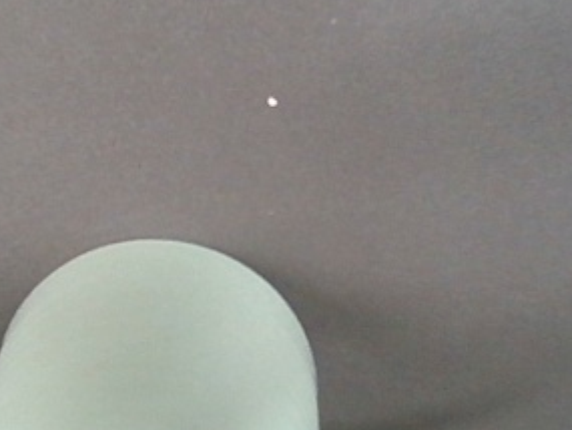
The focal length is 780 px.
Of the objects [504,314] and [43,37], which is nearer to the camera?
[43,37]

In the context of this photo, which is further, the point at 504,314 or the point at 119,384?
the point at 504,314

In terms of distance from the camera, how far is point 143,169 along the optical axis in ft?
0.560

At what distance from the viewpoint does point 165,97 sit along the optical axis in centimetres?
16.8

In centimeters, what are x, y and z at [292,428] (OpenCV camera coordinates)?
(0.1, 3.6, 13.0)

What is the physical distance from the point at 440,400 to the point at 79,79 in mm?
114

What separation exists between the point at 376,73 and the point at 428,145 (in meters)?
0.020

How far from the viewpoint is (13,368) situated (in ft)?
0.462

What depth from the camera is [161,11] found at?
0.164 m

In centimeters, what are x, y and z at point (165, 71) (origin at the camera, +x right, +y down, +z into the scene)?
(-2.6, -3.1, 16.7)

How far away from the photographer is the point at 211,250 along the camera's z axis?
177 millimetres

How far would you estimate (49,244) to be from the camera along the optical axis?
17.1cm

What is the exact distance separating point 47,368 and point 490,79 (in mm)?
112

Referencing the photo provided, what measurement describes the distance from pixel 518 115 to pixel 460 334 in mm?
52

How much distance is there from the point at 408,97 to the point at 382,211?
26mm

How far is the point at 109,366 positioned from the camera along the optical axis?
12.6cm

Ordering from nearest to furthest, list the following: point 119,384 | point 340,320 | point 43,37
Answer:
point 119,384
point 43,37
point 340,320

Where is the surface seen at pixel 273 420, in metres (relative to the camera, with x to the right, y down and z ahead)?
(-0.002, 0.033, 0.126)

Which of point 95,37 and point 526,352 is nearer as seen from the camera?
point 95,37

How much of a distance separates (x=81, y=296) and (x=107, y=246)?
2.1 cm

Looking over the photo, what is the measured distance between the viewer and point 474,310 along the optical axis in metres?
0.188

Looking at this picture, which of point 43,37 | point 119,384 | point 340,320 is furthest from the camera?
point 340,320

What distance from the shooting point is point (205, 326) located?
14.3 cm
